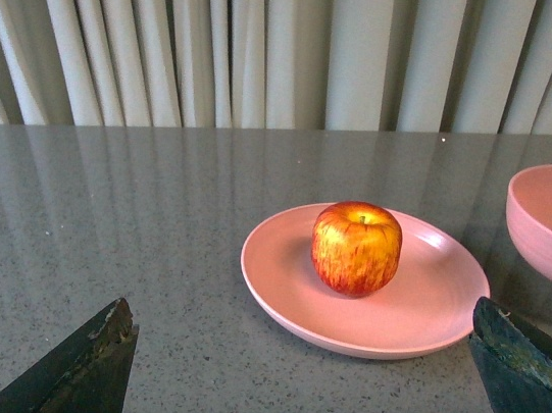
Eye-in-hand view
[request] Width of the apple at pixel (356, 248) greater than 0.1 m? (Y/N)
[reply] N
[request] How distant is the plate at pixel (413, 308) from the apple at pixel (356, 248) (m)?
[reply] The distance of the apple at pixel (356, 248) from the plate at pixel (413, 308) is about 0.075 m.
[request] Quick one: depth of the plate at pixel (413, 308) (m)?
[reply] Along the camera's viewing axis, the plate at pixel (413, 308) is 0.317 m out.
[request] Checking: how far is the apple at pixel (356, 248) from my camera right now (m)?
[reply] The depth of the apple at pixel (356, 248) is 0.292 m.
